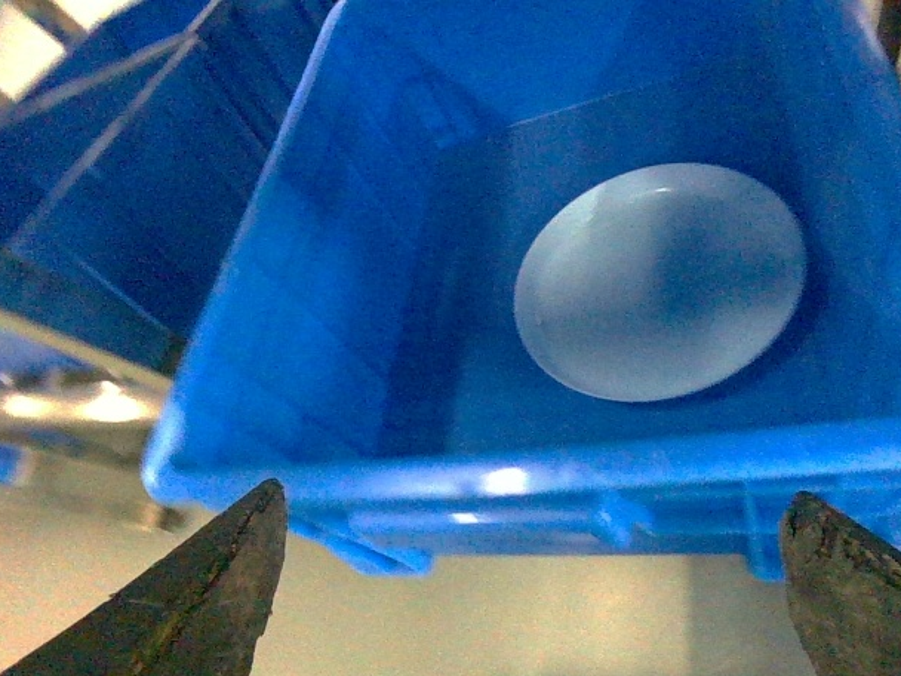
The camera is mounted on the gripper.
the blue tray at (357,369) sideways distance from gripper:
10.3 cm left
depth to the blue tray at (357,369):
43.8 cm
